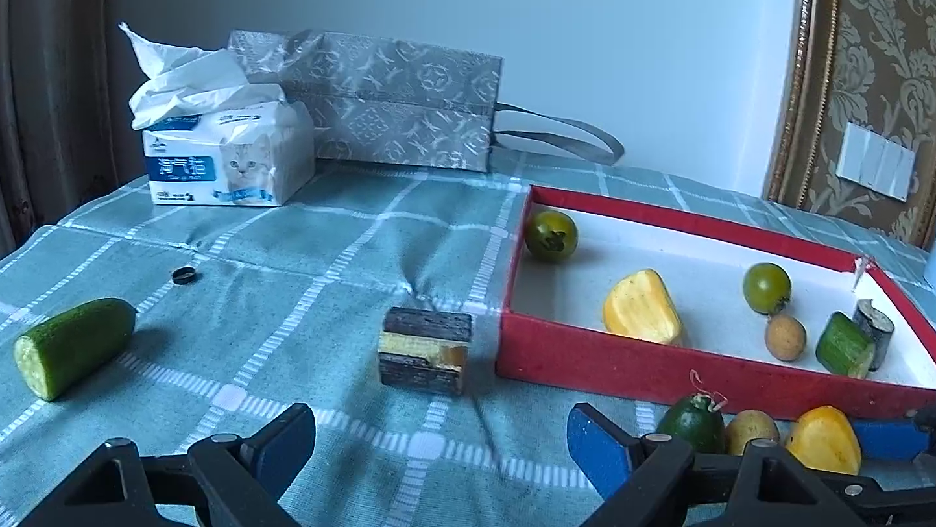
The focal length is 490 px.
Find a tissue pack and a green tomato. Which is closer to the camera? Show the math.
Tissue pack: at (254, 154), depth ≈ 34.6 cm
Green tomato: at (550, 235), depth ≈ 29.7 cm
Compare the depths: 29.7 < 34.6
Closer: green tomato
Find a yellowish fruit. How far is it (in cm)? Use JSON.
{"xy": [824, 441], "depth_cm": 15.1}
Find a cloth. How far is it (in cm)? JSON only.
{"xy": [276, 323], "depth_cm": 24.2}
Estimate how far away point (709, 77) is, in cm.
62.3
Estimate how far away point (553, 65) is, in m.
0.674
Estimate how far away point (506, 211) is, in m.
0.389
